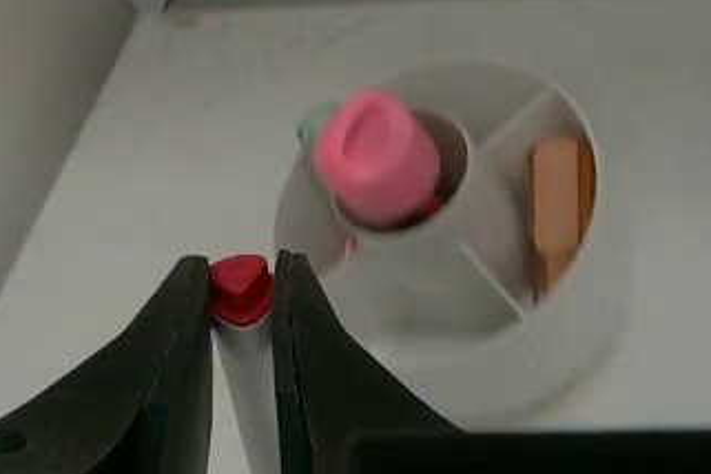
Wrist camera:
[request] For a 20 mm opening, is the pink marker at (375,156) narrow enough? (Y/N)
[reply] N
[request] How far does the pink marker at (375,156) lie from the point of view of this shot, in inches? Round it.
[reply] Approx. 13 in
